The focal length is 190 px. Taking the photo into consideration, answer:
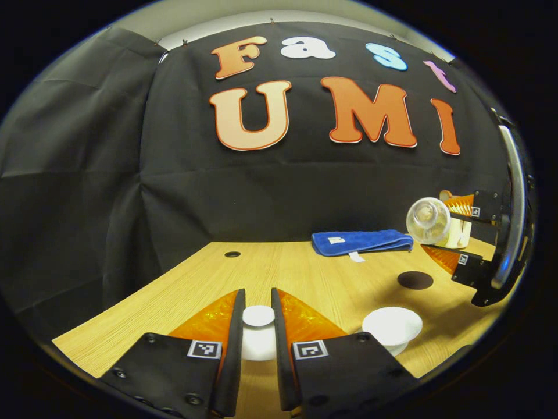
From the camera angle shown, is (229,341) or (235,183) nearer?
(229,341)

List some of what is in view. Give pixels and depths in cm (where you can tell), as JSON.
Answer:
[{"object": "dark round coaster", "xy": [415, 280]}, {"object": "white ceramic teacup lid", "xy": [258, 320], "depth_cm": 9.9}, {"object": "pale wood counter", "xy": [256, 270], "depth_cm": 49.3}, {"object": "folded blue cloth", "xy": [360, 241], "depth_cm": 61.1}, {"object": "white round teacup", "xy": [392, 327]}]

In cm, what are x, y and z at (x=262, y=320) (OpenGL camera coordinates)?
(-0.8, -8.0, -9.9)

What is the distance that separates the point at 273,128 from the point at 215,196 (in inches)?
14.53

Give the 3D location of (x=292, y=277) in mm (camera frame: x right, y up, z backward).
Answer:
(38, -199, -455)

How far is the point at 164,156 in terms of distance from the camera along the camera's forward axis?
62.8cm

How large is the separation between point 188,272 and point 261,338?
0.46 meters

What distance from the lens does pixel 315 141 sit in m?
0.63

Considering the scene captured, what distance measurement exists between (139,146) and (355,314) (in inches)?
37.18

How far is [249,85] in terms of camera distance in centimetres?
59.3

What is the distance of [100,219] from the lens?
0.40m

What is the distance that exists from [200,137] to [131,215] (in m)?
0.45

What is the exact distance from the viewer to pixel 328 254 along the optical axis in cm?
58.7

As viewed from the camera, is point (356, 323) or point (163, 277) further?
point (163, 277)

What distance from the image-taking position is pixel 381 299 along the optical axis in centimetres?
30.4

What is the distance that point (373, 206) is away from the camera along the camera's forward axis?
641mm

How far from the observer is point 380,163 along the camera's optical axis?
591mm

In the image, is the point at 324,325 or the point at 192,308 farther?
the point at 192,308
